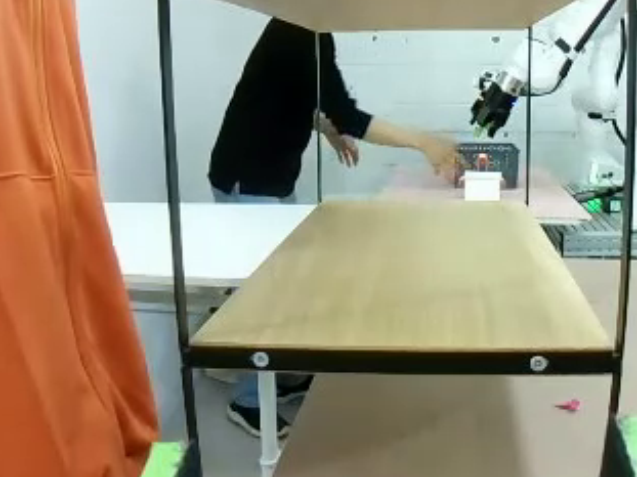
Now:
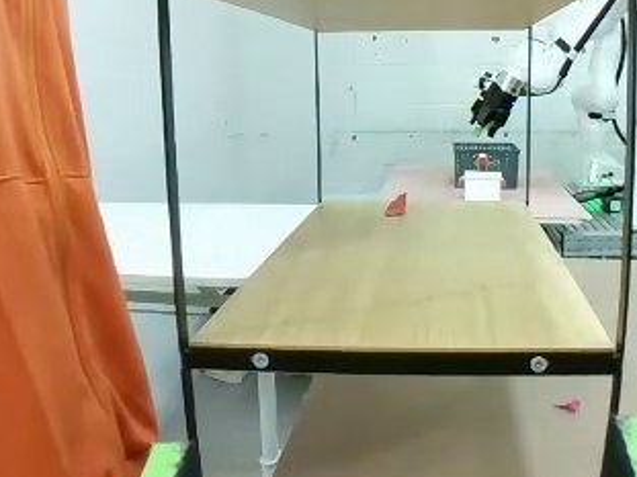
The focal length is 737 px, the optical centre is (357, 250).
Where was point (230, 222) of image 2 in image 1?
[230, 221]
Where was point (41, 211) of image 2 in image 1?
[45, 208]
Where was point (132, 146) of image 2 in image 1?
[132, 145]
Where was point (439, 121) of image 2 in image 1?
[439, 121]
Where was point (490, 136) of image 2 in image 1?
[490, 136]
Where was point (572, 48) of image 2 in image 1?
[572, 48]
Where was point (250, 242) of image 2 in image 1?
[249, 241]
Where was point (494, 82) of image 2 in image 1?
[494, 83]
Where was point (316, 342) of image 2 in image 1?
[316, 341]
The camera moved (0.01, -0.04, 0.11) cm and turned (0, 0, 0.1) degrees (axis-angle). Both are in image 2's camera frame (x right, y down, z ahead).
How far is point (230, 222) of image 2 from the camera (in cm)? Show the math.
In image 1: (230, 221)
Lens distortion: small
Without the rotation = (230, 221) rotated by (0, 0, -0.1) degrees = (230, 221)
Parallax in y = 221 - 222 = -1 px, too small to triangulate
Depth ≈ 146.9 cm
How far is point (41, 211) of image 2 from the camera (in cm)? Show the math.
In image 1: (45, 208)
Lens distortion: too large to triangulate
Depth ≈ 52.9 cm
